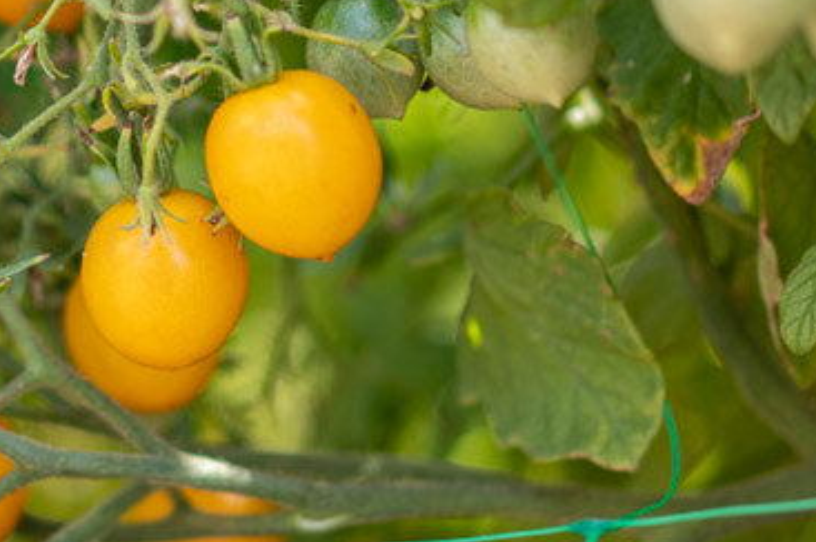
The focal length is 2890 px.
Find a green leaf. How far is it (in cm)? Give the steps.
Location: (552, 345)
Edge pixels: (479, 209), (619, 469)
Span in the image = √((619 - 479)² + (469 - 209)²) = 295 px
True span ≈ 5.4 cm
Distance = focal length · true span / span in the image = 2890 · 5.4 / 295 = 52.9 cm
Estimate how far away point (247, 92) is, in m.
0.46
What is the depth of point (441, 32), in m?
0.47
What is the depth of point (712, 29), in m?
0.39
